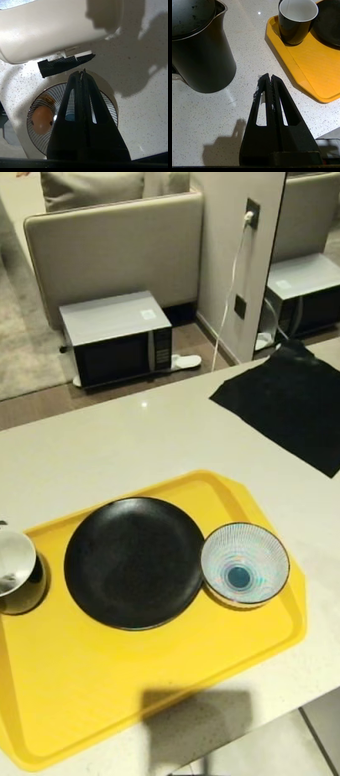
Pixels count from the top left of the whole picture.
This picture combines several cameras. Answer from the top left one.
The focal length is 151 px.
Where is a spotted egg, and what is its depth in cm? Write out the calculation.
Pixel: (41, 120)
Opposite edges: (42, 105), (42, 134)
Size in pixels = 134 - 105 = 29 px
Actual size ≈ 5.5 cm
Distance = focal length · actual size / size in pixels = 151 · 5.5 / 29 = 28.6 cm
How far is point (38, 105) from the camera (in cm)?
30.2
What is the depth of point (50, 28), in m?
0.13
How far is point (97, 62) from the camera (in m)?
0.29
